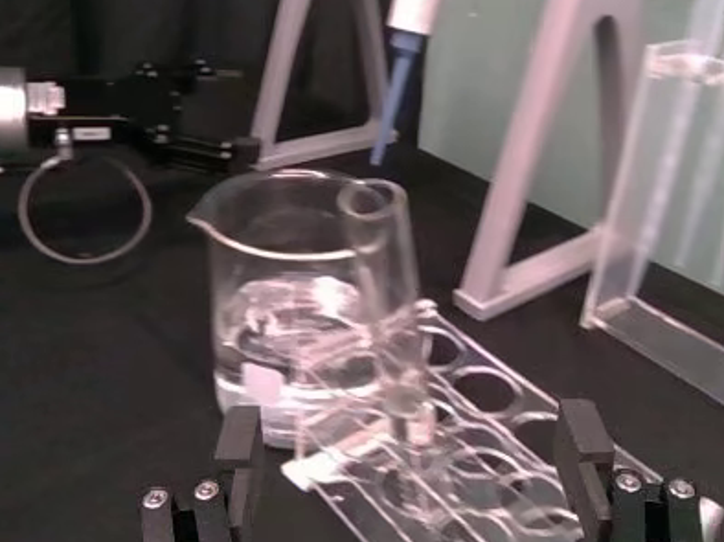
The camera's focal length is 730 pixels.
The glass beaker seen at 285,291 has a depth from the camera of 318 millimetres.
